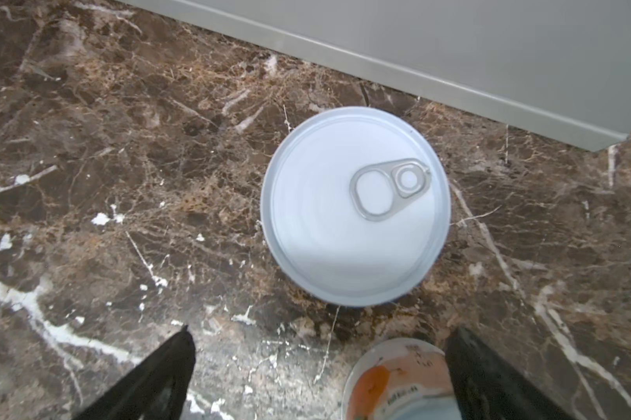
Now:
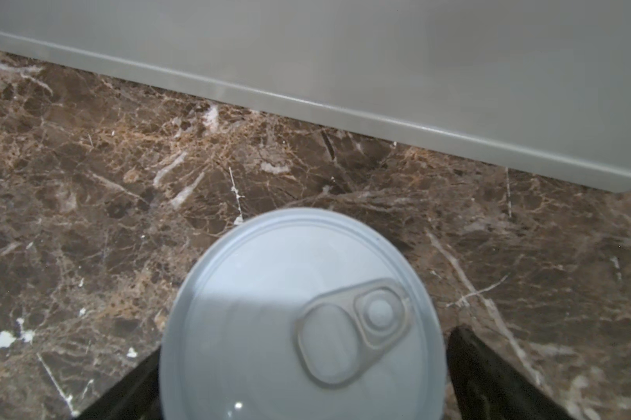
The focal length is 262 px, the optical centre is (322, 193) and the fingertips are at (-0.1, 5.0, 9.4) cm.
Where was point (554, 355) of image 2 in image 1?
[529, 269]
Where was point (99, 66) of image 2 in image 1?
[183, 12]
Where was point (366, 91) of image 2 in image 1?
[403, 45]
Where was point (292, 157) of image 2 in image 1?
[335, 101]
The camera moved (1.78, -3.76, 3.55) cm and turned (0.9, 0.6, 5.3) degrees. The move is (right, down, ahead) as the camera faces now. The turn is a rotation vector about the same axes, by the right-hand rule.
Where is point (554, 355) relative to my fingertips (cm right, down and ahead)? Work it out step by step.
Match in image 1: (529, 269)
Lens distortion: small
Corrected for the turn = (529, 269) rotated by (-0.9, -0.6, -5.3) degrees = (532, 254)
Disparity in y = 254 − 355 = -101 px
Pixels from centre = 254 − 193 = 61 px
Depth = (focal length × move down − pixels from centre × move ahead) ÷ disparity = (262 × (-3.76) − 61 × 3.55) ÷ (-101) = (-985.12 − 216.55) ÷ (-101) = -1201.67 ÷ (-101) = 11.9 cm
Right of the camera ≈ 10.6 cm
Down from the camera ≈ 6.9 cm
Offset = (right, down, depth) − fingertips = (10.6, 6.9, 11.9) − (-0.1, 5.0, 9.4) = (10.7, 1.9, 2.5) cm
Between the fingers? no
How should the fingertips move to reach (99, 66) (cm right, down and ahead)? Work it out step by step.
Match in image 1: (183, 12)
Lens distortion: small
Corrected for the turn = (183, 12) rotated by (-0.9, -0.6, -5.3) degrees = (165, 31)
Disparity in x = 165 − 99 = 66 px
Pixels from centre = 165 − 322 = -157 px
Depth = (focal length × move right − pixels from centre × move ahead) ÷ disparity = (262 × 1.78 − (-157) × 3.55) ÷ 66 = (466.36 − (-557.35)) ÷ 66 = 1023.71 ÷ 66 = 15.5 cm
Right of the camera ≈ -13.2 cm
Down from the camera ≈ -7.1 cm
Offset = (right, down, depth) − fingertips = (-13.2, -7.1, 15.5) − (-0.1, 5.0, 9.4) = (-13.1, -12.1, 6.1) cm
Between the fingers? no
